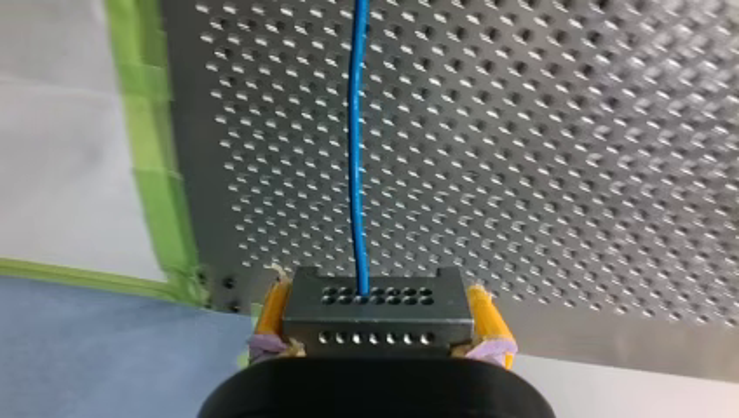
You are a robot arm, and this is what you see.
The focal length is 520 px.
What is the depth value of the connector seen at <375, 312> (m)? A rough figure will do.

0.11 m

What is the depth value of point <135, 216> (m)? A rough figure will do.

0.48 m

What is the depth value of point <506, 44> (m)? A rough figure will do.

0.33 m

